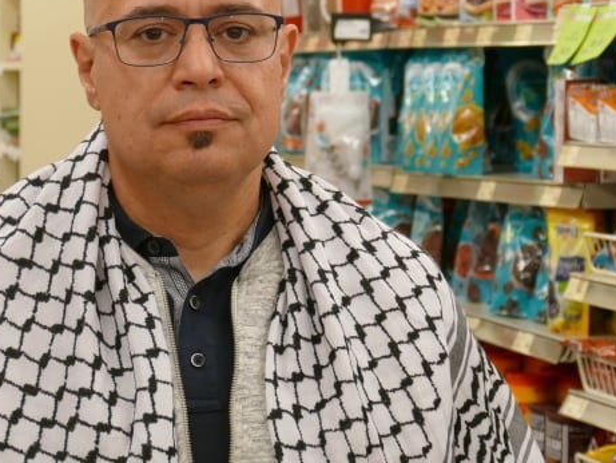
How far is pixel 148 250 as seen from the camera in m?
1.82

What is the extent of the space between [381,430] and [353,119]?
207cm

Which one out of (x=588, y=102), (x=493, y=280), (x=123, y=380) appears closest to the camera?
(x=123, y=380)

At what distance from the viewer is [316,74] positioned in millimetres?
4466

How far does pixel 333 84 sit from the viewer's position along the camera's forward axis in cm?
385

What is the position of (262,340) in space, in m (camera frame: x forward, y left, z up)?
(1.79, 0.06, -0.14)

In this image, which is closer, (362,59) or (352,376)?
(352,376)

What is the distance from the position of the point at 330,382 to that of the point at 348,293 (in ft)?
0.42

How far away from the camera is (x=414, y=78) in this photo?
4.17 m

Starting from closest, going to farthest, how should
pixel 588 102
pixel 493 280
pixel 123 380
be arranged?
pixel 123 380
pixel 588 102
pixel 493 280

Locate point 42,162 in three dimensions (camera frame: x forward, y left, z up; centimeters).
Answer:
(524, 98, 25)

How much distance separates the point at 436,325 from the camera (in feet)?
6.08

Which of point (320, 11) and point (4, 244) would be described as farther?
point (320, 11)

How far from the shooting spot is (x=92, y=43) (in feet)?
5.85

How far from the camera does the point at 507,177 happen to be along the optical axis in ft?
12.7

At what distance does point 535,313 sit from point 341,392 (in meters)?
2.16

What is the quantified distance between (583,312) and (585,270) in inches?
5.6

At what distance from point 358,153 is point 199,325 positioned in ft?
6.66

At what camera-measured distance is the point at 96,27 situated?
175 cm

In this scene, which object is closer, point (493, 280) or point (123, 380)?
point (123, 380)

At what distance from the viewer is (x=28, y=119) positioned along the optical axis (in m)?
5.22

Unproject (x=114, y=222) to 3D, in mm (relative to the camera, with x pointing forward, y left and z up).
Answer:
(1809, 246, 11)

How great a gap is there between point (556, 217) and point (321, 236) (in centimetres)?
189
